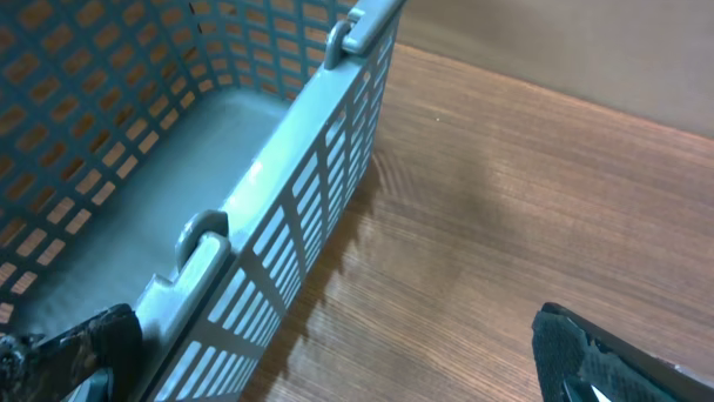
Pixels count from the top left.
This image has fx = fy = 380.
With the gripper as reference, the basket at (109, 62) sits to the left.
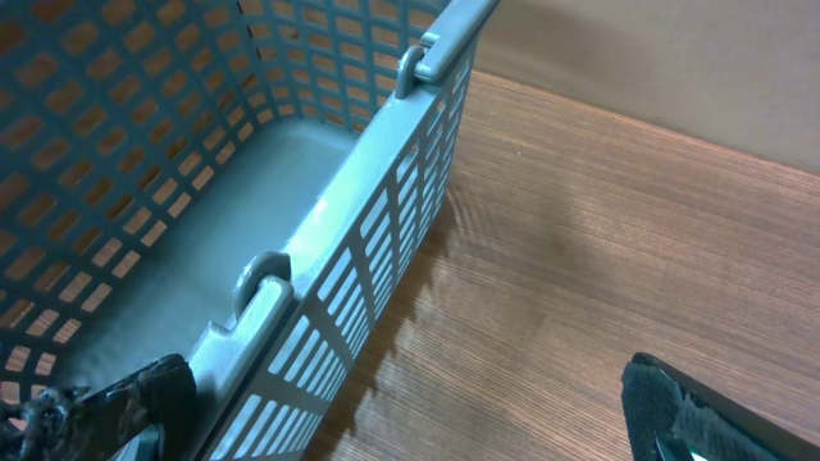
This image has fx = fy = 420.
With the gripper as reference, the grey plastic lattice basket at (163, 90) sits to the left.
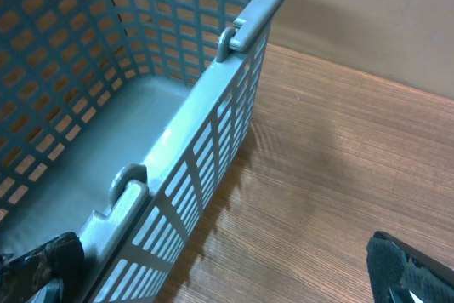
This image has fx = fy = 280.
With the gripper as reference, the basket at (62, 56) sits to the left.
